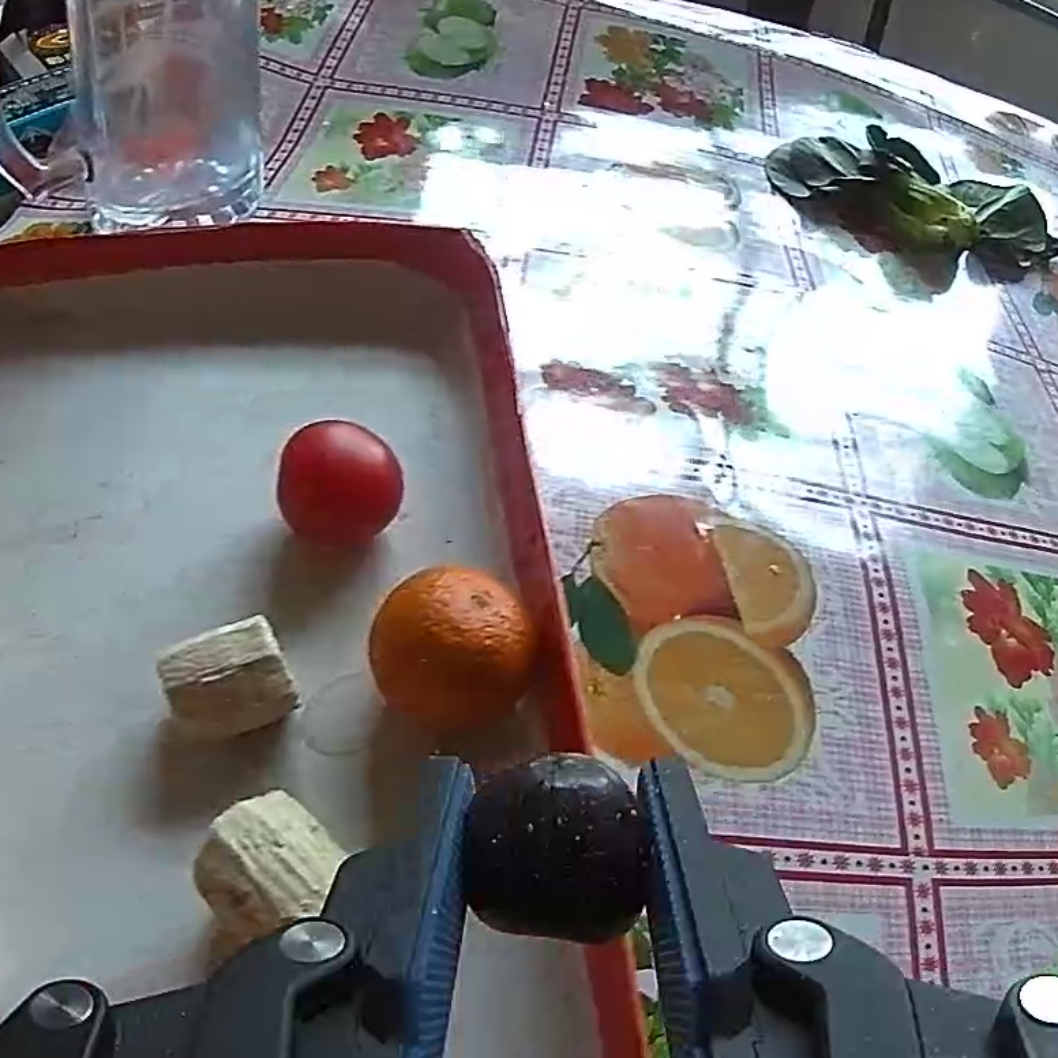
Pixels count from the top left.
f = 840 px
(1) Would the red tomato at pixel column 338, row 479 make it through a 2 inches-wide passage?
A: No
B: Yes
Solution: B
(2) Tell me the distance between the red tomato at pixel column 338, row 479 and the red-rimmed white tray at pixel column 134, row 381.
A: 6.6 inches
B: 4.0 inches
C: 10.8 inches
D: 17.8 inches
Solution: B
